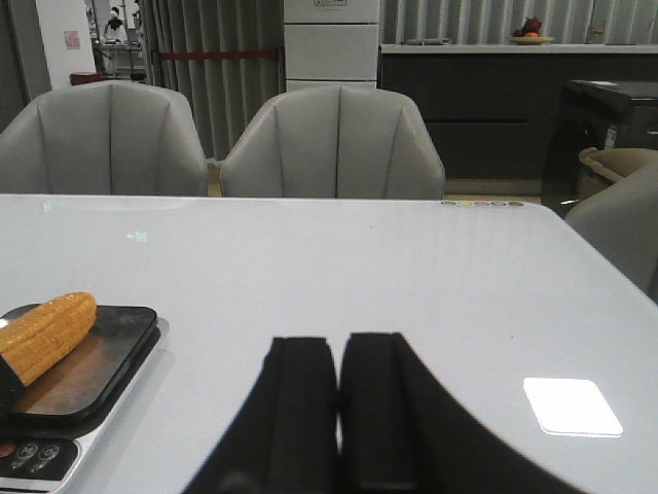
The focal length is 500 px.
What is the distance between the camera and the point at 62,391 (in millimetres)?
356

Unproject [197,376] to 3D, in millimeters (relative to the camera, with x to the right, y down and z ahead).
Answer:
(-109, 120, 433)

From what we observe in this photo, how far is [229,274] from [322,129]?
0.647 meters

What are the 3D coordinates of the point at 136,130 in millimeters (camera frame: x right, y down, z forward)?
(-440, -243, 1180)

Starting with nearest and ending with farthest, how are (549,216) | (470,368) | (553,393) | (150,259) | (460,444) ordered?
(460,444) → (553,393) → (470,368) → (150,259) → (549,216)

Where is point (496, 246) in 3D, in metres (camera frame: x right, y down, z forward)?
(0.236, 0.016, 0.703)

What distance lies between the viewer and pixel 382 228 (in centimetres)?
76.4

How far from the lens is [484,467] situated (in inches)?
2.78

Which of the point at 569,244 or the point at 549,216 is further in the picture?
the point at 549,216

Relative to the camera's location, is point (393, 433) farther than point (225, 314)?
No

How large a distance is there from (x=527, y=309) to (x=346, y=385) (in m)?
0.494

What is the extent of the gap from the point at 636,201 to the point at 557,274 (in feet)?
0.763

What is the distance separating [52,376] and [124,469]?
0.089 metres

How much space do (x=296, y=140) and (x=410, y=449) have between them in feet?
3.687

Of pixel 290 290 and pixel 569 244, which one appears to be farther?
pixel 569 244

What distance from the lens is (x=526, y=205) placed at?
2.848 ft

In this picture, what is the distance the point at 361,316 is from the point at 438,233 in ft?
0.884

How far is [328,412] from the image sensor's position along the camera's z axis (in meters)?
0.090

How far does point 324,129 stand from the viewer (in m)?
1.186

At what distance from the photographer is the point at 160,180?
116.3 centimetres

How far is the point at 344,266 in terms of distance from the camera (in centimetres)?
64.2

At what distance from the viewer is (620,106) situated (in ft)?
5.635

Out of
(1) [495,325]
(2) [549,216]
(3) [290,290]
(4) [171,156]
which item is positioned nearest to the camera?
(1) [495,325]
